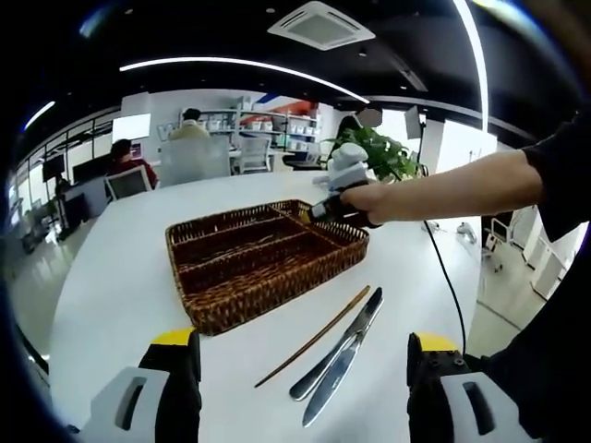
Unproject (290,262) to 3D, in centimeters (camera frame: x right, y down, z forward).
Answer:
(-2.8, 4.2, 34.2)

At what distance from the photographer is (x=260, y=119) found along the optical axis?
12.644 feet

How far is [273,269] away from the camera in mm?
320

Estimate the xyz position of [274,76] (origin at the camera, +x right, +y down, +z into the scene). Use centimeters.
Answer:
(-71.7, -369.4, 323.6)

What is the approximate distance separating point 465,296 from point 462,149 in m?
4.779

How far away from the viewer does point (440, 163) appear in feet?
11.741

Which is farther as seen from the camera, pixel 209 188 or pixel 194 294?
pixel 209 188

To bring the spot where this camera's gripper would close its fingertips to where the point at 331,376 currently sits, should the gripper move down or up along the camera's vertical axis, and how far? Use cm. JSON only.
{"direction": "down", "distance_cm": 9.8}

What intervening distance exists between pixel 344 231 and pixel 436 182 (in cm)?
23.6

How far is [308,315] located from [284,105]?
5172mm

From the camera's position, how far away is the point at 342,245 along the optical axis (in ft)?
1.347

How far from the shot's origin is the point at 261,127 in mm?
3844

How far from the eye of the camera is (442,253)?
441 mm

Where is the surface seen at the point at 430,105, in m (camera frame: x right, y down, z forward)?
(2.888, -3.092, 3.030)

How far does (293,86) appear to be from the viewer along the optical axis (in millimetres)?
3779

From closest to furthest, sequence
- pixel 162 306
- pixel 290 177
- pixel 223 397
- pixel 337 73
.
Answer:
pixel 223 397, pixel 162 306, pixel 290 177, pixel 337 73

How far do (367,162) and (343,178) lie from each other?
42.7 centimetres

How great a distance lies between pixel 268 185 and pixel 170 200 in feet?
1.437

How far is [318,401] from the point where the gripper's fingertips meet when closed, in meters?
0.115

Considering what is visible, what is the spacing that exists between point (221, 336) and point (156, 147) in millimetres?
4556

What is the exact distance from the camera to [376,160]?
2.114ft

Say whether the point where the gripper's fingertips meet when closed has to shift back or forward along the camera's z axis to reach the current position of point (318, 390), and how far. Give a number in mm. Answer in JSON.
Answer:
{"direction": "forward", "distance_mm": 31}

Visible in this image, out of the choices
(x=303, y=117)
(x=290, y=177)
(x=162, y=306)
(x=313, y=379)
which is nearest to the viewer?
(x=313, y=379)

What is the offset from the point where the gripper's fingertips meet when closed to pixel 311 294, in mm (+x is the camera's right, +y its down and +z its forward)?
(11, 34, 160)

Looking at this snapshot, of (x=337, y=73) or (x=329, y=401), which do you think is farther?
(x=337, y=73)

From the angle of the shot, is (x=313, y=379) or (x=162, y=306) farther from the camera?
(x=162, y=306)

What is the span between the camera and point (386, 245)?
448 mm
